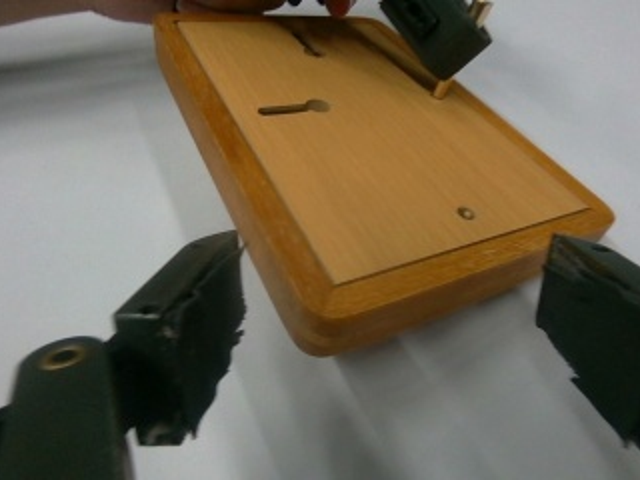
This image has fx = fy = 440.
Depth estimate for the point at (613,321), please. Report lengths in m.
0.074 m

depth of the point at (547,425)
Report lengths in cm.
12.5 cm

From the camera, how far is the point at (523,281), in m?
0.140 m

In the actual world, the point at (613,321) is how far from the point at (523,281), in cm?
6.9 cm

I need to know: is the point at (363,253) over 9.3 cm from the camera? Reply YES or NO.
YES

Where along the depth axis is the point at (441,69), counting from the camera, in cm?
16.5 cm

